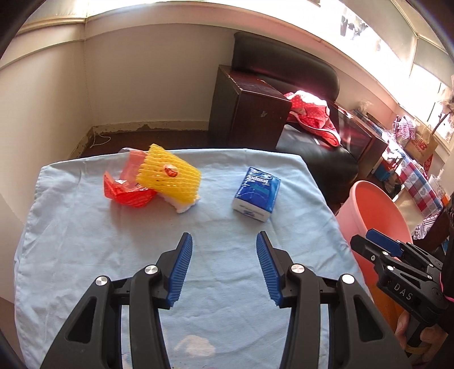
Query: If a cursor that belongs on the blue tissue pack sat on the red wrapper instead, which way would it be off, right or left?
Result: left
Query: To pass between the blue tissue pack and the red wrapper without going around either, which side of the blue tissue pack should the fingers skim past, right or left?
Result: left
